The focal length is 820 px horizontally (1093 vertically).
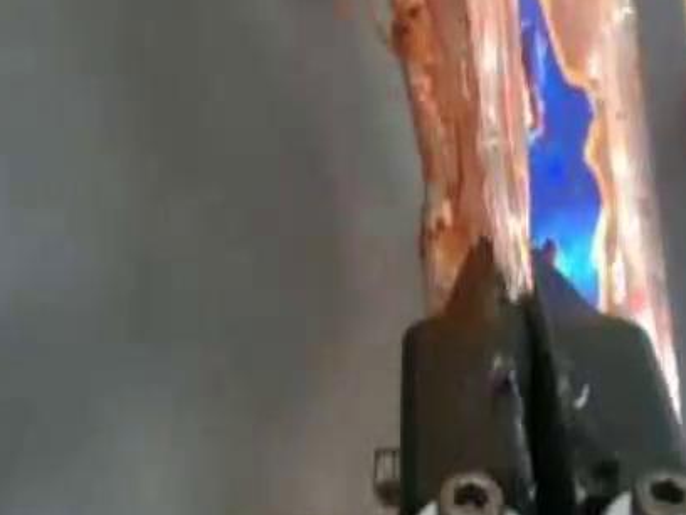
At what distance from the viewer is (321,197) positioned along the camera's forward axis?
18.3 cm

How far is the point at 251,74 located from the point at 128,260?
0.047 meters

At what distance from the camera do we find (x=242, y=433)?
150 mm

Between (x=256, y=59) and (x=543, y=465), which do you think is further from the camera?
(x=256, y=59)

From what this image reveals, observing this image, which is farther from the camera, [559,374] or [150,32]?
[150,32]

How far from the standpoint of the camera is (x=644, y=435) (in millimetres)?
103

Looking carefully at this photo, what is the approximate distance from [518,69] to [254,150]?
0.061 meters

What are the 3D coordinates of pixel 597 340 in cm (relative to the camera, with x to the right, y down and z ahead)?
(3.8, 0.9, 11.8)

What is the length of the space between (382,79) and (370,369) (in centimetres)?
6.1

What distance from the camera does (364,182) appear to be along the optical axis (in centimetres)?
19.6

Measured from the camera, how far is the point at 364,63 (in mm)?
208

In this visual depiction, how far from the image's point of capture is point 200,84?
16.4cm

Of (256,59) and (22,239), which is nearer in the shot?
(22,239)

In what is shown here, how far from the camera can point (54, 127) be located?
0.138 meters

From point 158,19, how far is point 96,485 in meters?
0.068

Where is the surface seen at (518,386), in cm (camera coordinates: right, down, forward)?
(2.5, 1.4, 11.5)

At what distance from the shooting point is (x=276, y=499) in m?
0.153

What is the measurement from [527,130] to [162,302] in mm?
66

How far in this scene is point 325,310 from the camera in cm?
17.6

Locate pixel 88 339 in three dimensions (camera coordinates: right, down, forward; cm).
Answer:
(-3.9, 1.0, 13.3)
